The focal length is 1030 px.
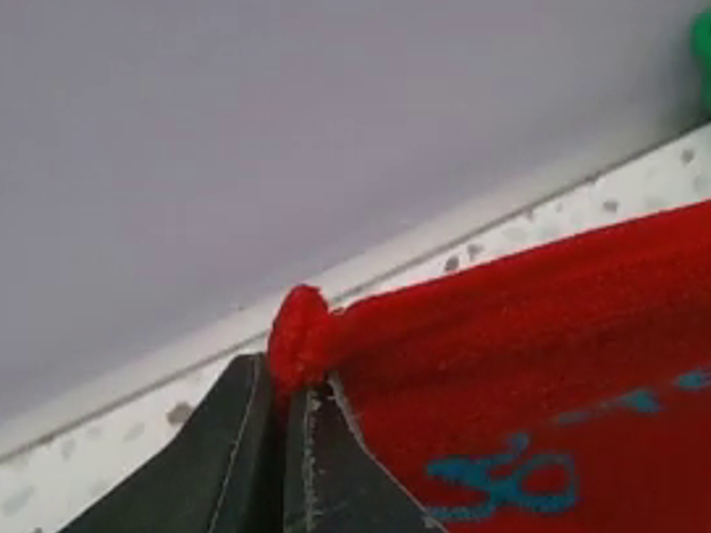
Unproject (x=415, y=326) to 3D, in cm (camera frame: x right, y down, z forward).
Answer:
(0.9, 0.9, 15.1)

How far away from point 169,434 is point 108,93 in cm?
21.3

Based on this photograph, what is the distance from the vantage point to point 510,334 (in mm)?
159

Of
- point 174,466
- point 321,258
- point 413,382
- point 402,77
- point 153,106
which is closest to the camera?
point 174,466

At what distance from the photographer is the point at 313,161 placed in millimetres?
593

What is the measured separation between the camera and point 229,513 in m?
0.091

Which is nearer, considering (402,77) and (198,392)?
(402,77)

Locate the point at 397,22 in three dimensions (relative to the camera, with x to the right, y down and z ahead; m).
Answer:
(0.022, -0.131, 0.542)

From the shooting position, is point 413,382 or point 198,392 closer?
point 413,382

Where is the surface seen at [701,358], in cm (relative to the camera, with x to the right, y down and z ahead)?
(5.9, 1.6, 17.6)

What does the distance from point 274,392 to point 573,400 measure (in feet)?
0.210

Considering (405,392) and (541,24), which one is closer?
(405,392)

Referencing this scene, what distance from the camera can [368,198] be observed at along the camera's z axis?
2.111ft

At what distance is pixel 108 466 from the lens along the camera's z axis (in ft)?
1.946

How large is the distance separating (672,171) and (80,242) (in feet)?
1.245

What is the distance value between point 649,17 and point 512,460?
20.67 inches

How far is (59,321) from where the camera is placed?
0.592 m

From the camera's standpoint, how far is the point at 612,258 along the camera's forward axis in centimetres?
16.1

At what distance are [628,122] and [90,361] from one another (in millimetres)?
389

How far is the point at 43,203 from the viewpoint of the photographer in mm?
520

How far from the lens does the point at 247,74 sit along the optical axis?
0.520m

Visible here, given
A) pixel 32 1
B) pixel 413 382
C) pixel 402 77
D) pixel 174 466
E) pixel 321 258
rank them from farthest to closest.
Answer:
pixel 321 258 → pixel 402 77 → pixel 32 1 → pixel 413 382 → pixel 174 466

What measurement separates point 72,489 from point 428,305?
485 mm
